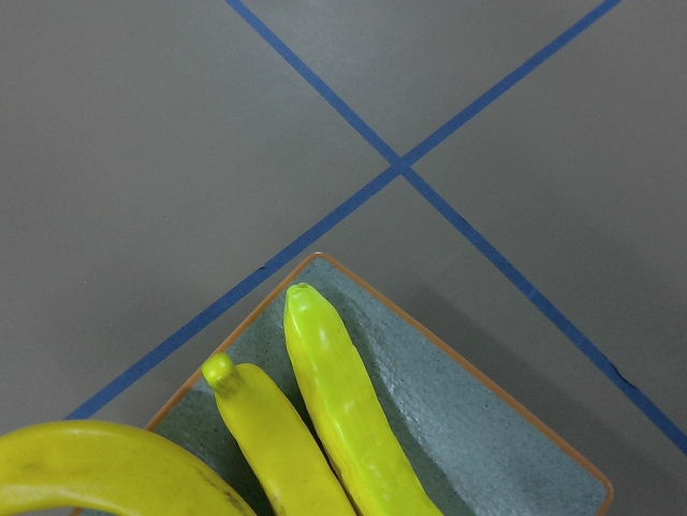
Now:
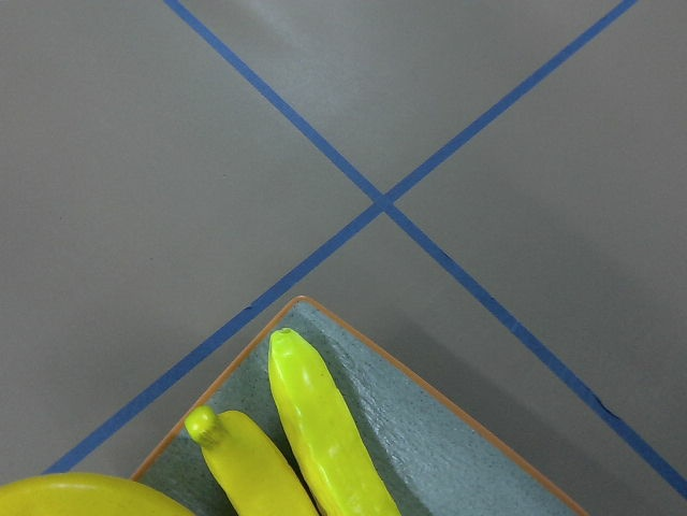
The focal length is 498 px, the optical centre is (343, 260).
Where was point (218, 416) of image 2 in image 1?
[234, 366]
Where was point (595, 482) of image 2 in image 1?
[608, 449]
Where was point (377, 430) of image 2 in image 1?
[391, 390]
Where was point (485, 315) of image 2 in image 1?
[502, 281]
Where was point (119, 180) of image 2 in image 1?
[132, 136]
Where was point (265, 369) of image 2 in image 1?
[280, 325]
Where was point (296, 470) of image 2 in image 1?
[310, 427]
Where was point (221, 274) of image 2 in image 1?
[235, 234]
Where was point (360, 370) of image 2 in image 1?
[376, 329]
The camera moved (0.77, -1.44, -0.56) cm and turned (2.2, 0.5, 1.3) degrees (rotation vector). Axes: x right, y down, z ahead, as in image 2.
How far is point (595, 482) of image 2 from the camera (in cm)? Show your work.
Match in image 1: (608, 449)
Lens distortion: small
Corrected for the turn = (608, 449) rotated by (-2.2, -0.5, -1.3) degrees = (611, 464)
Disparity in y = 464 - 482 = -18 px
Pixels from centre = 464 - 260 = 204 px
Depth = (focal length × move down - pixels from centre × move ahead) / disparity = (498 × (-1.44) - 204 × (-0.56)) / (-18) = (-717.12 - (-114.24)) / (-18) = -602.88 / (-18) = 33.5 cm
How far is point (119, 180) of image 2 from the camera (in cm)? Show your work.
Match in image 1: (132, 136)
Lens distortion: small
Corrected for the turn = (132, 136) rotated by (-2.2, -0.5, -1.3) degrees = (126, 161)
Disparity in y = 161 - 180 = -19 px
Pixels from centre = 161 - 260 = -99 px
Depth = (focal length × move down - pixels from centre × move ahead) / disparity = (498 × (-1.44) - (-99) × (-0.56)) / (-19) = (-717.12 - 55.44) / (-19) = -772.56 / (-19) = 40.7 cm
